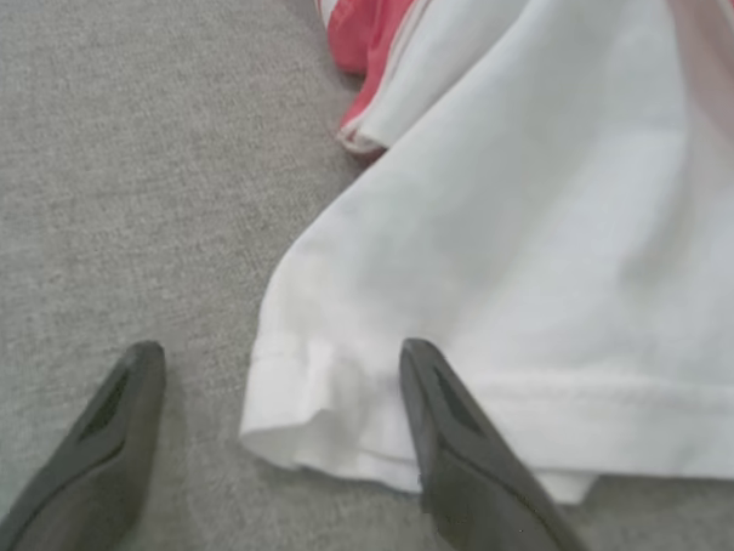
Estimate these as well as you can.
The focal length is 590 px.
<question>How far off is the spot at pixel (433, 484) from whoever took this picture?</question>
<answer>8.5cm</answer>
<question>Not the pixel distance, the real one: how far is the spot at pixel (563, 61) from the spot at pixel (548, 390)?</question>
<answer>5.7cm</answer>
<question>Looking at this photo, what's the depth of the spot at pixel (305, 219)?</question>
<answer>12.4cm</answer>
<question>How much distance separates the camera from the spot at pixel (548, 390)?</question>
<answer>10.1cm</answer>
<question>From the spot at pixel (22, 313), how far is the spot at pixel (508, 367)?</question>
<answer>8.6cm</answer>
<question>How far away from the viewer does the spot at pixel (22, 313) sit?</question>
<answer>9.8cm</answer>
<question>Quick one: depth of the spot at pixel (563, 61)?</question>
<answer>11.1cm</answer>
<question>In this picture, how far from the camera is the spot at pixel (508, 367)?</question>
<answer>10.3cm</answer>
